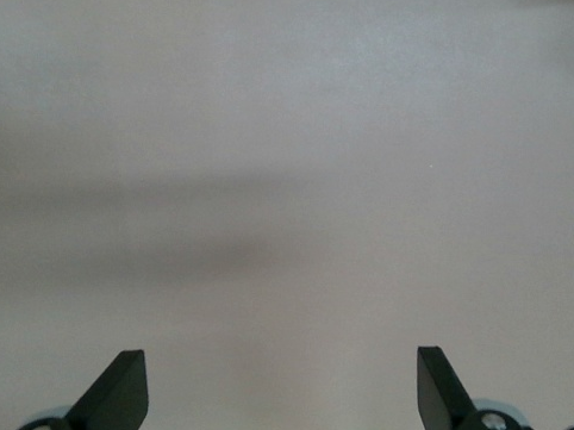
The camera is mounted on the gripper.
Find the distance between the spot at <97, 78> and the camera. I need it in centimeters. roughly 58.8cm
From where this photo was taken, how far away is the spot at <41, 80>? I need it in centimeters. roughly 59.2cm
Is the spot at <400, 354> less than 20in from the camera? nope
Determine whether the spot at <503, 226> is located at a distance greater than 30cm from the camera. yep
